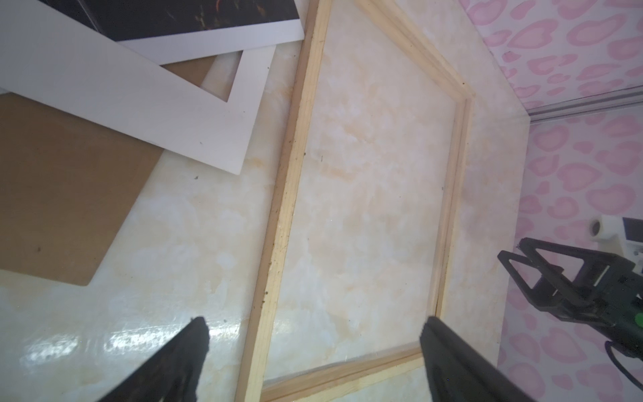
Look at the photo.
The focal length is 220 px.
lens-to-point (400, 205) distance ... 32.7 cm.
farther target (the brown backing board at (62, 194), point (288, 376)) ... Point (288, 376).
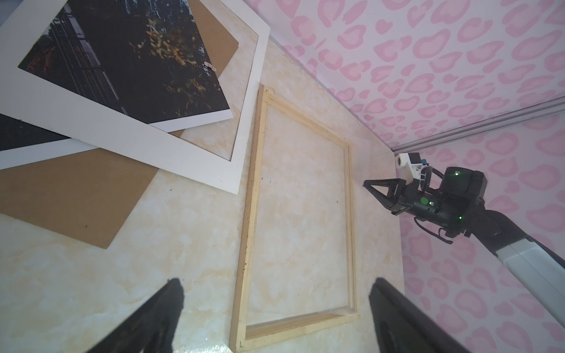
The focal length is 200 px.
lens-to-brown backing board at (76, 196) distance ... 22.1 cm.
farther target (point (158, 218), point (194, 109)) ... Point (194, 109).
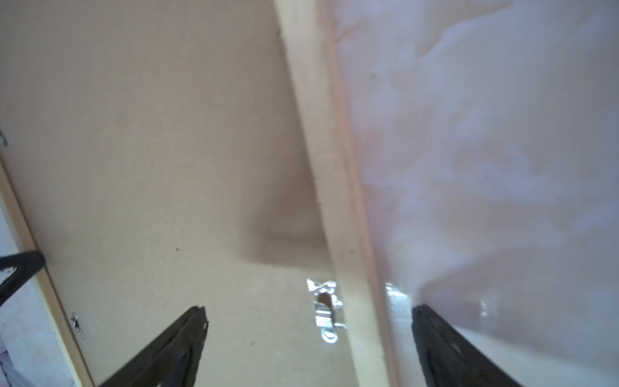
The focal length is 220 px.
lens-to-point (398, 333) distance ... 10.8 cm.
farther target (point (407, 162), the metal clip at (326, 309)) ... The metal clip at (326, 309).
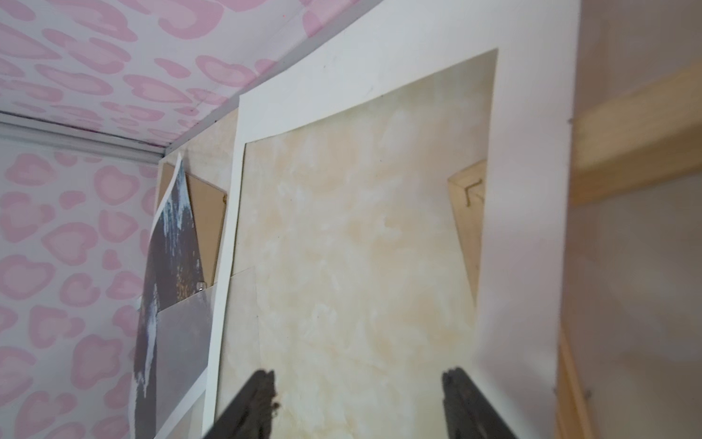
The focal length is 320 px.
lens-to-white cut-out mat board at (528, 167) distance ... 9.6 cm.
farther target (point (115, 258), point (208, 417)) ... Point (115, 258).
